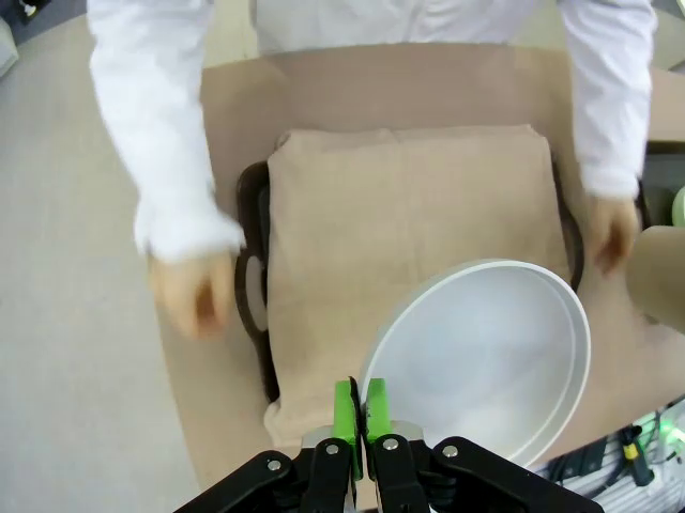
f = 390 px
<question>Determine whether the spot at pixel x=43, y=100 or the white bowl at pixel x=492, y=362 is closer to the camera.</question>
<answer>the white bowl at pixel x=492, y=362</answer>
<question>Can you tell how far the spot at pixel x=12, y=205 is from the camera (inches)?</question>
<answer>around 42.9 in</answer>
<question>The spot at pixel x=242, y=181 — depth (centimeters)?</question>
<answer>around 42.6 cm</answer>
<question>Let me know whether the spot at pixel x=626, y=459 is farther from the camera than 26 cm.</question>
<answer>yep</answer>
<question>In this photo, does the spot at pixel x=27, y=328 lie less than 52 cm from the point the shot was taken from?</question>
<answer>nope</answer>
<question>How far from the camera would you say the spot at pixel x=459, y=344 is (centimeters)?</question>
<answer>around 17.0 cm</answer>
